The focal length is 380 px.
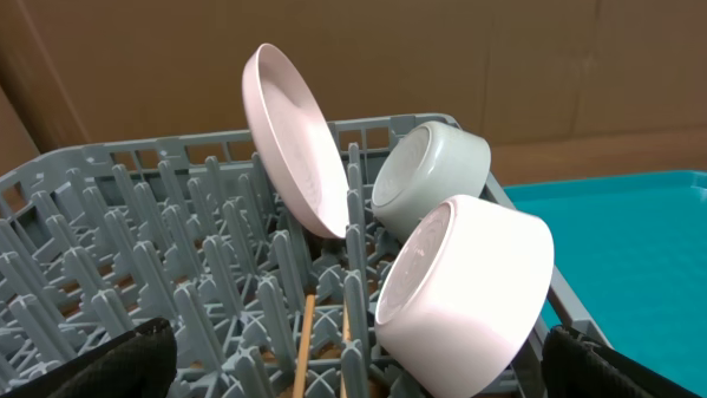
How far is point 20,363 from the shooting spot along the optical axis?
12.25 inches

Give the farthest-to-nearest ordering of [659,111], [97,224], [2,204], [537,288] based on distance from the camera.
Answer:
1. [659,111]
2. [97,224]
3. [2,204]
4. [537,288]

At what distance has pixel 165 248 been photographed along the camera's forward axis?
1.332ft

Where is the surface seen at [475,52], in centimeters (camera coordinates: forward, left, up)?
(53.7, -17.1, 20.6)

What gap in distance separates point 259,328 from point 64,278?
0.823 feet

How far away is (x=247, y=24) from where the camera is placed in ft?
1.75

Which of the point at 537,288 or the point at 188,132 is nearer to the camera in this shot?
the point at 537,288

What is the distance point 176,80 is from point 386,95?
31.6cm

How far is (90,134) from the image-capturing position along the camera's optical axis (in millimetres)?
644

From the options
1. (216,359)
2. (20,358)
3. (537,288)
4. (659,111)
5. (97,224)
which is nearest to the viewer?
(537,288)

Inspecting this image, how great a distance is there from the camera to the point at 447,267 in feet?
0.58

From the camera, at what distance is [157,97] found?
23.52 inches

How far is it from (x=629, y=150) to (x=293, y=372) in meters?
0.54

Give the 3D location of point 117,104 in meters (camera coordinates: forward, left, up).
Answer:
(0.611, 0.373, 0.149)

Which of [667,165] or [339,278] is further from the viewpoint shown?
[667,165]

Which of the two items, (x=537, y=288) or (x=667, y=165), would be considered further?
(x=667, y=165)

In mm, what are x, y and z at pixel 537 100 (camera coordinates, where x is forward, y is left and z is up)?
(571, -278, 147)

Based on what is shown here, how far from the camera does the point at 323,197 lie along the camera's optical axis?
0.39 metres

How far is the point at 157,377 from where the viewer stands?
3.43 inches

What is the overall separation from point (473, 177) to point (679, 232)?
244 mm

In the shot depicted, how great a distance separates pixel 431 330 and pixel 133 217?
410 mm

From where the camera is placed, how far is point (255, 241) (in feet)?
1.33

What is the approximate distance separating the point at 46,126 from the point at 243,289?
554mm
